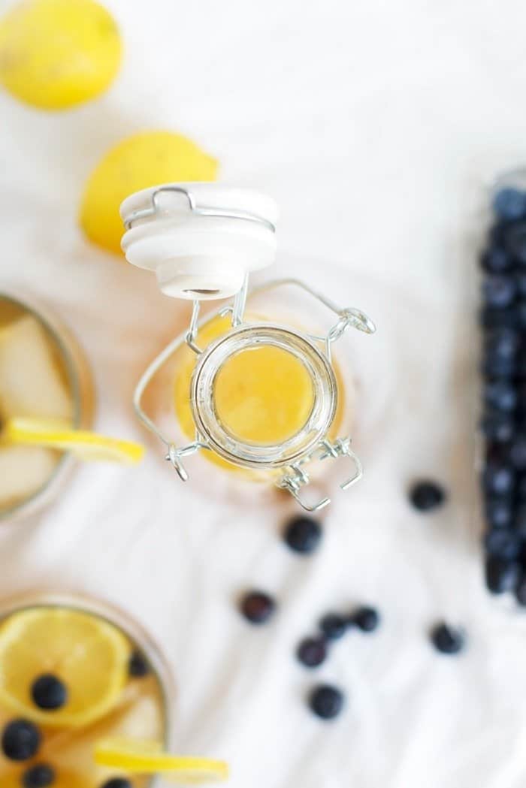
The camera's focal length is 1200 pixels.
Depth to the whole lemon located at (134,177), please. Spell it out. -> Nineteen inches.
Give me the range from the camera to the white ceramic stopper. Spell it out. -> Fourteen inches.
Guess how far the point at (312,14) is from the lens. Spell it out. -> Twenty inches.
